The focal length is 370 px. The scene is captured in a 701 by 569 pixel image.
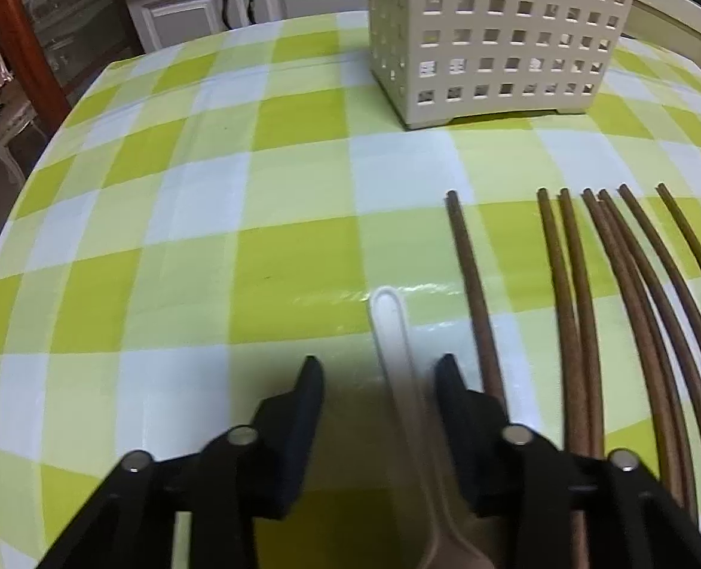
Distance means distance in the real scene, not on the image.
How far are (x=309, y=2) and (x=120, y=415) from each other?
0.671m

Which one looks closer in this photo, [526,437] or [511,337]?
[526,437]

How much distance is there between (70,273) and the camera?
0.555 ft

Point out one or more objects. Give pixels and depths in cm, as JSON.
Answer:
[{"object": "green-checked table", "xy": [173, 272], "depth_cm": 16.1}, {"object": "white perforated basket", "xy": [490, 15], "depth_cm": 13.2}]

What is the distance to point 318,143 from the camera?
19.5cm

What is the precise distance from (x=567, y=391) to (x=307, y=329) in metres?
0.103

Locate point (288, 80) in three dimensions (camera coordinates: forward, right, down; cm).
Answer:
(23.6, -4.8, -14.7)

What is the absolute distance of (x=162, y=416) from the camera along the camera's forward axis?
0.128 meters

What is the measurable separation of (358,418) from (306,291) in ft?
0.182

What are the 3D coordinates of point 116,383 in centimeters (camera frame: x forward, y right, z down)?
(13.6, -10.5, 4.4)

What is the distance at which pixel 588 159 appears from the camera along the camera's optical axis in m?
0.178

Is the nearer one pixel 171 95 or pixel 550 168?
pixel 550 168

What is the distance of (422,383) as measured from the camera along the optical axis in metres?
0.127

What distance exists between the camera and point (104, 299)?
0.158 m

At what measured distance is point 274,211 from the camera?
173 millimetres

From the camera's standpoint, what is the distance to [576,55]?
0.155 metres

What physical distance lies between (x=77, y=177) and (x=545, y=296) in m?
0.310

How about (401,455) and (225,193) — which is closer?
(401,455)
